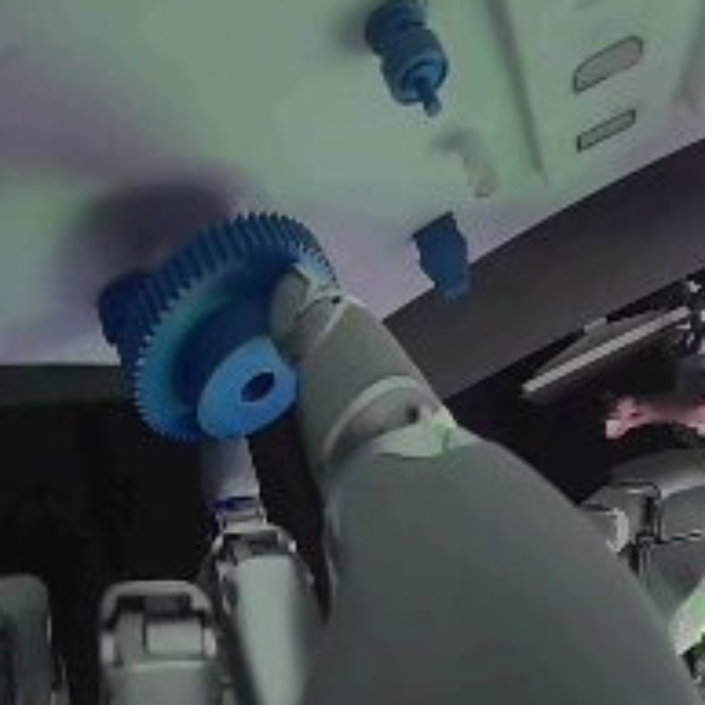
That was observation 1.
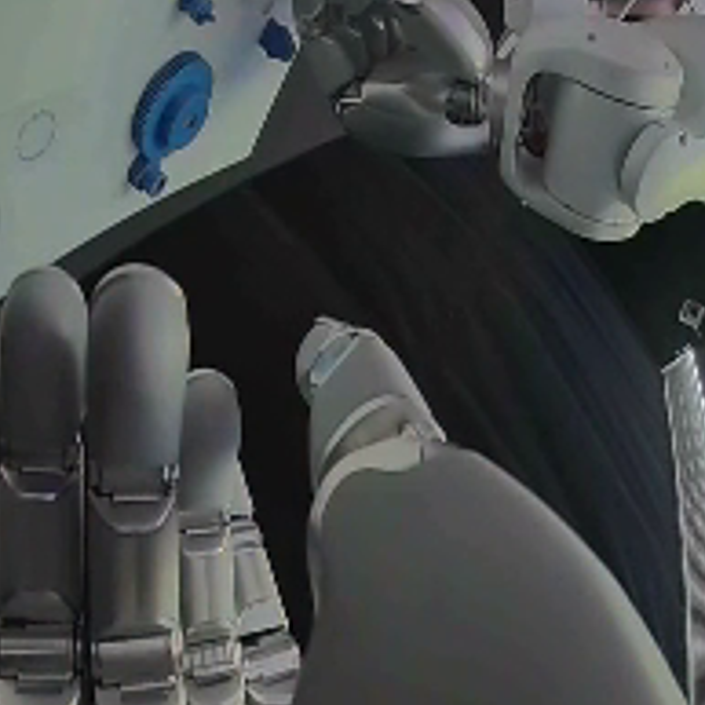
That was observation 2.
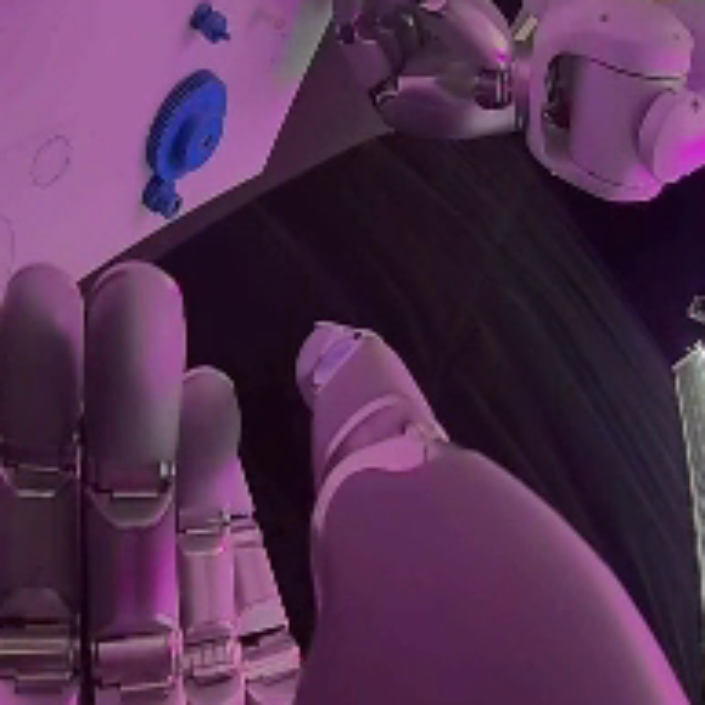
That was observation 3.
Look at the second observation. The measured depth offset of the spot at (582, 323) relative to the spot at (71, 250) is 178cm.
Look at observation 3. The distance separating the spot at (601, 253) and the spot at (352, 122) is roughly 263cm.
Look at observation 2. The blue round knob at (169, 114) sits 29cm from the camera.
